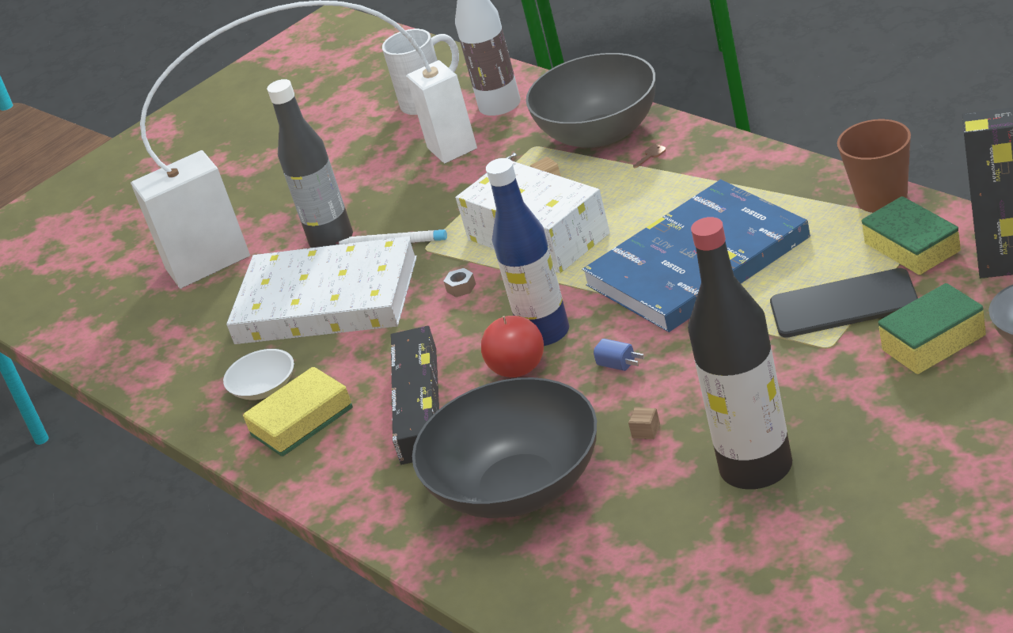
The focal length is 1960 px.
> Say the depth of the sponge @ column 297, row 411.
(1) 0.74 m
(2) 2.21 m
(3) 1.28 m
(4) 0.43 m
2
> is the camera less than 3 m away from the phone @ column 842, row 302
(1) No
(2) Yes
2
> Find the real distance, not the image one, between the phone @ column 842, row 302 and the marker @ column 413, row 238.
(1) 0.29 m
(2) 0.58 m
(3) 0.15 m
2
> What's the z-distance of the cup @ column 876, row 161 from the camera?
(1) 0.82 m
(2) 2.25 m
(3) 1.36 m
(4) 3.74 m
2
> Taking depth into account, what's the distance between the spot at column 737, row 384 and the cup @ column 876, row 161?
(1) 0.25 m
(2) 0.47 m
2
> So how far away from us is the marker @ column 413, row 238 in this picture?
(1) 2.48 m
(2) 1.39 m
1
